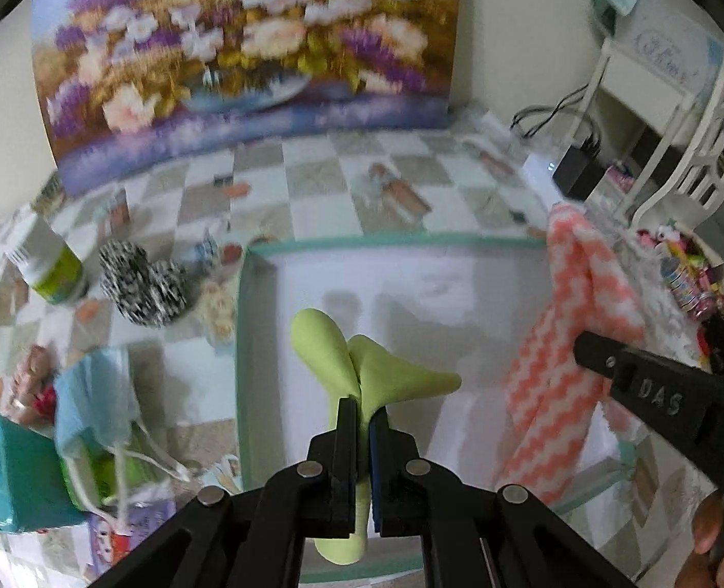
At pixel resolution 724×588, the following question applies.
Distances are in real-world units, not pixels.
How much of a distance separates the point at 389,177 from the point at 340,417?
29.4cm

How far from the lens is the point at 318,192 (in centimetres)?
31.5

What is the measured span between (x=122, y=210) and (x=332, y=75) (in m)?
0.315

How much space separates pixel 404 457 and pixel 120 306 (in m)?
0.244

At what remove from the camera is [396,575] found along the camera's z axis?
0.141 meters

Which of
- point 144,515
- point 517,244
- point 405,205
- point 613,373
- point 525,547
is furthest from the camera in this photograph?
point 405,205

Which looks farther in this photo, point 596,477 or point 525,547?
point 596,477

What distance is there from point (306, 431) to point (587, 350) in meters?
0.175

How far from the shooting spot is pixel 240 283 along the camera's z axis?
8.36 inches

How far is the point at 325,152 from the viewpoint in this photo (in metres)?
0.358

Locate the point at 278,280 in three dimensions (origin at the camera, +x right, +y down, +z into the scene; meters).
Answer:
(-0.068, -0.012, 0.251)

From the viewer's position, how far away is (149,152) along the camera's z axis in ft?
1.085

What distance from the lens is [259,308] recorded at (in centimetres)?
23.3

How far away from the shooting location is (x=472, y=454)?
19.0 centimetres

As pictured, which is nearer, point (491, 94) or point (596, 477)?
point (596, 477)

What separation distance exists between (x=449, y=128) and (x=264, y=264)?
1.227ft

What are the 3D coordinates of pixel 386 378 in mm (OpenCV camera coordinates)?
(10, 35, 127)

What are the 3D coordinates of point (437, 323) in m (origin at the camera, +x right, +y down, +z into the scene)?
(0.059, 0.023, 0.242)

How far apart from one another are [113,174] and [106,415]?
37.0 centimetres

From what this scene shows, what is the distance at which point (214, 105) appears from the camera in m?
0.322

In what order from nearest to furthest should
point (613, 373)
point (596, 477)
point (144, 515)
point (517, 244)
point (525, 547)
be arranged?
point (525, 547), point (613, 373), point (144, 515), point (596, 477), point (517, 244)

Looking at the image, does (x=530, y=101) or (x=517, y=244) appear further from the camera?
(x=530, y=101)

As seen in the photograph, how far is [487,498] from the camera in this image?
64 millimetres
